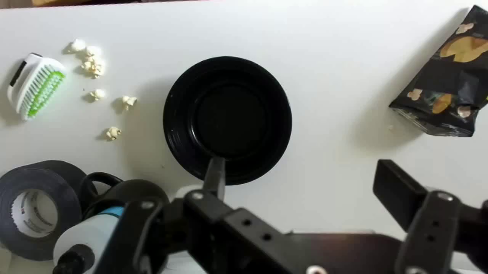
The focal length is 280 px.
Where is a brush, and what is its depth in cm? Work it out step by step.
Pixel: (38, 87)
Opposite edges: (15, 111), (51, 58)
Size in the image = √((51 - 15)² + (111 - 58)²) = 64 px
Real size ≈ 10.4 cm
Distance = focal length · real size / size in the image = 280 · 10.4 / 64 = 45.5 cm
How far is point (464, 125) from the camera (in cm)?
35.3
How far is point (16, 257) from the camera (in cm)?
49.5
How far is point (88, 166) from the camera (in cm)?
47.1
